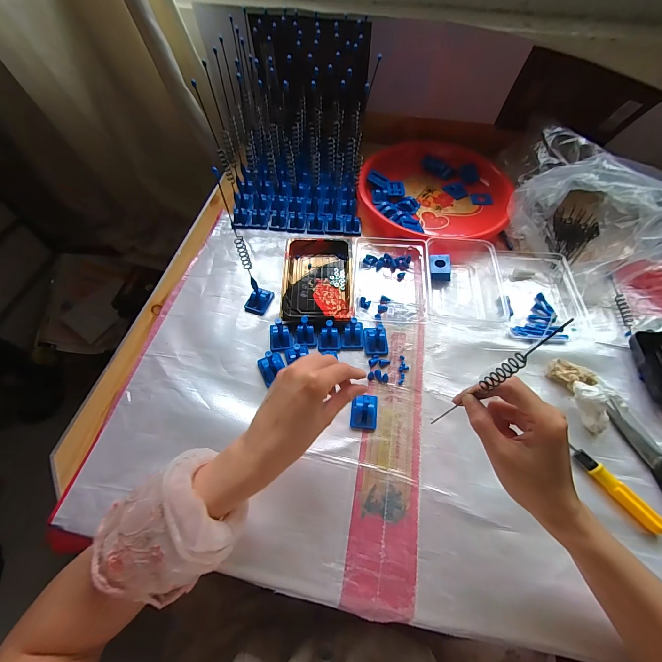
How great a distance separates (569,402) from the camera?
0.421 m

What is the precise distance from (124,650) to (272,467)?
463 mm

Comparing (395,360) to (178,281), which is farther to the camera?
(178,281)

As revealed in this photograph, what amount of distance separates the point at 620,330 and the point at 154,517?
66.0cm

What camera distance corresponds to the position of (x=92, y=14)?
1.823 ft

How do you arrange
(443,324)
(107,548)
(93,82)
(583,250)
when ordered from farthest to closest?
(93,82), (583,250), (443,324), (107,548)

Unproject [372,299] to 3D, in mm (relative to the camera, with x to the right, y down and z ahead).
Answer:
(69, -52, 511)

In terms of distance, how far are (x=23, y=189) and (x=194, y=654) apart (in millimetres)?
1177

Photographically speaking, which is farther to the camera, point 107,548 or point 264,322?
point 264,322

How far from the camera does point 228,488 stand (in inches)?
10.54

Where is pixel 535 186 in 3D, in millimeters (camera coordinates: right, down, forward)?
(364, -256, 551)

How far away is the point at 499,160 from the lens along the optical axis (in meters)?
0.652

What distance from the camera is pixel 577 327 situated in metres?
0.484

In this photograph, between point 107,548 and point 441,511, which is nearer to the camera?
point 107,548

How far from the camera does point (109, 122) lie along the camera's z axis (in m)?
0.732

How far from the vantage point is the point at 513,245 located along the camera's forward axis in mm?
574

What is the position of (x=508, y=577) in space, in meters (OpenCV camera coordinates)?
(0.190, 0.264, 0.331)

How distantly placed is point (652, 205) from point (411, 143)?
437 millimetres

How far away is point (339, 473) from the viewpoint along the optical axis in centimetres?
37.8

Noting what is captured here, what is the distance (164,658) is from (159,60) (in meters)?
0.989

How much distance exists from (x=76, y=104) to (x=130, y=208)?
1.231 feet

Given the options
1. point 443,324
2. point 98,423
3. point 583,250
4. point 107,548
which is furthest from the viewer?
point 583,250

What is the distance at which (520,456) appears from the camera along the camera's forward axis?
0.265 m
